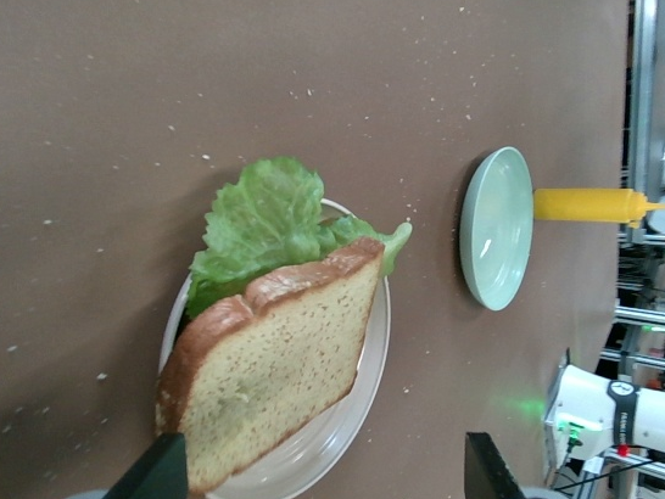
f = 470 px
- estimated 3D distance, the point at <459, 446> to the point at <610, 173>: 98 cm
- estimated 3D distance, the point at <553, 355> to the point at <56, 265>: 93 cm
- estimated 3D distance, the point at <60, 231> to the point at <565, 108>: 85 cm
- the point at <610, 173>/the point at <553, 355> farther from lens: the point at <610, 173>
